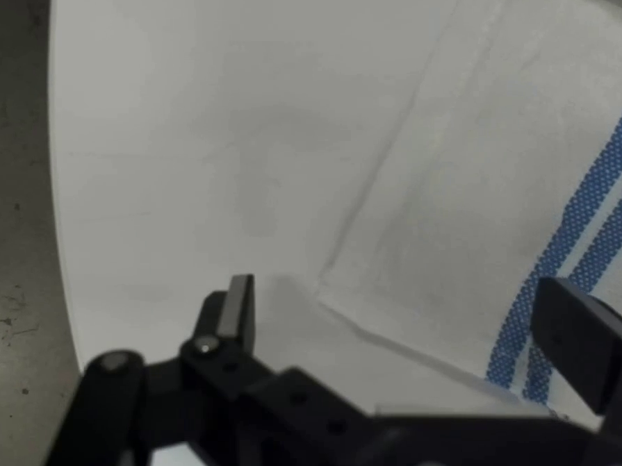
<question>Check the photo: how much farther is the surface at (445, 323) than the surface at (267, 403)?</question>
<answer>9.8 centimetres</answer>
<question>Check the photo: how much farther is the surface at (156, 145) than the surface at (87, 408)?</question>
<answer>8.2 centimetres</answer>
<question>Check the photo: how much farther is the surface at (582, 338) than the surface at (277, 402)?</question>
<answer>4.8 centimetres</answer>
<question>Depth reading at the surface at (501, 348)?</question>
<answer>18.9 centimetres</answer>
